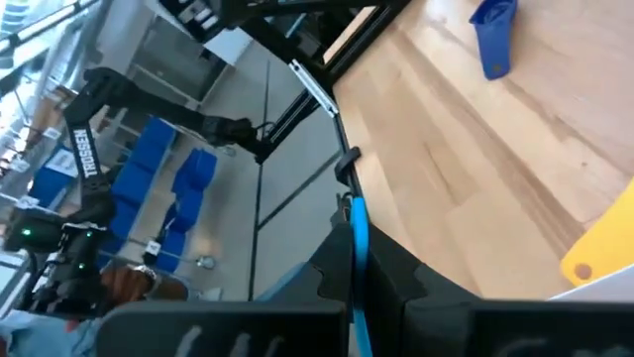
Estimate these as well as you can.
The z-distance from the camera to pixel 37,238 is 20 inches.
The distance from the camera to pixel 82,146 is 23 inches.
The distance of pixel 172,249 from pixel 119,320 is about 119 inches.
